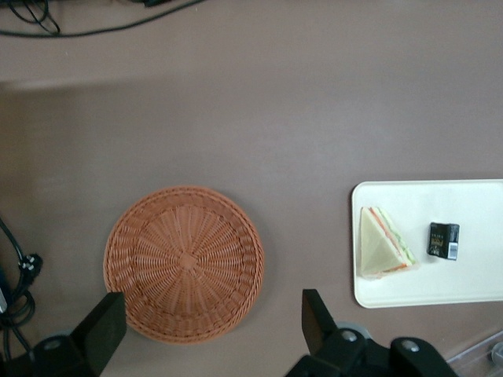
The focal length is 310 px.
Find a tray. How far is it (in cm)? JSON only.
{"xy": [470, 204], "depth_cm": 66.8}
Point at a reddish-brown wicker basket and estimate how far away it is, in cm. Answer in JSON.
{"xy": [184, 254], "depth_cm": 60.2}
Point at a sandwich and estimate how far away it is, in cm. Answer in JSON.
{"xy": [387, 254], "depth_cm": 56.4}
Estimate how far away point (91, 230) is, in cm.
60.3
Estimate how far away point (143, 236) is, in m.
0.597
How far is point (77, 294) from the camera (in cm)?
59.7
